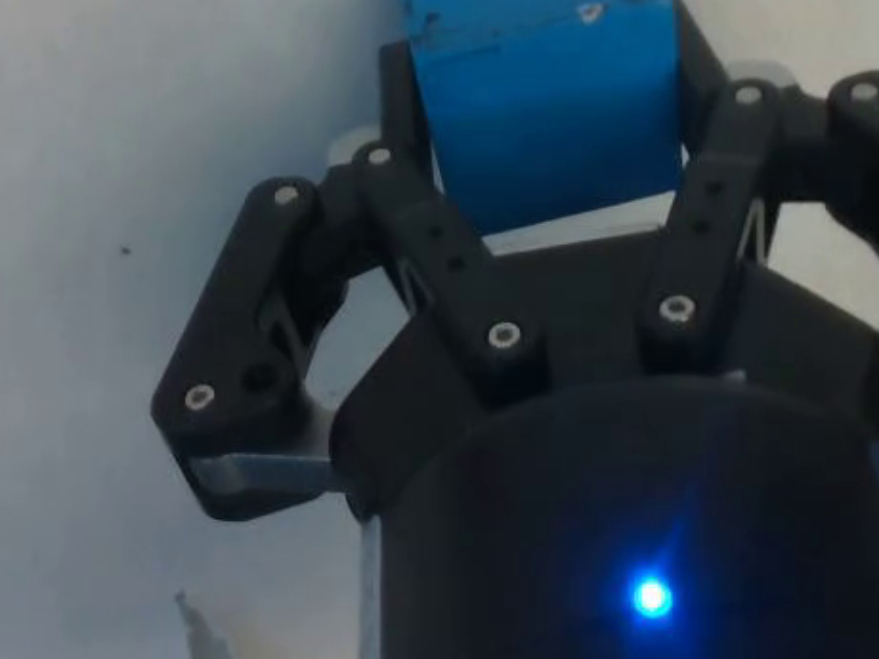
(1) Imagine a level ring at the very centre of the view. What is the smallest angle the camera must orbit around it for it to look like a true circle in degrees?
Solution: 46°
